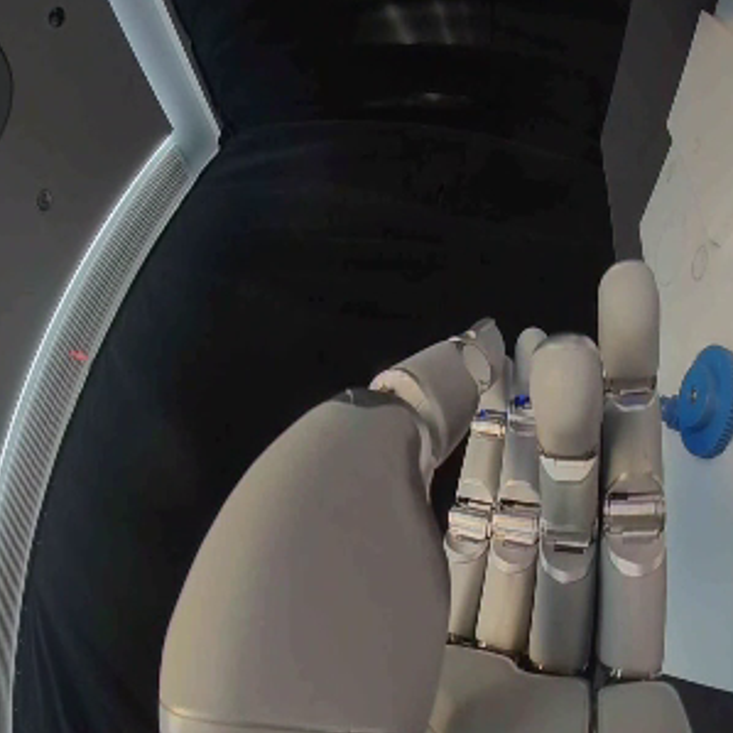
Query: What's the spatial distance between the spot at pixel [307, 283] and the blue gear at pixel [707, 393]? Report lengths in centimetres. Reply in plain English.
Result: I'd say 82.1 cm.
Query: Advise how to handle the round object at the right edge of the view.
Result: Grip it gently by its toothed rim or its protruding stub, keeping the fingers from slipping on the teeth.
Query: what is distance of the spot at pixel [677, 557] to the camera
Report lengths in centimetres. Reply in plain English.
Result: About 14.6 cm from the camera.
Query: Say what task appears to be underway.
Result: A robot hand seems to be positioned near a blue gear-like part on a pale surface, possibly to pick it up.
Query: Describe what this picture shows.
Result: A grey robotic hand with jointed fingers reaches forward over a black background, with a round blue toothed part on a pale surface at the right and a lit, ribbed curved strip at the left.
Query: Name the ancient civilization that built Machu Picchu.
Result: The Inca
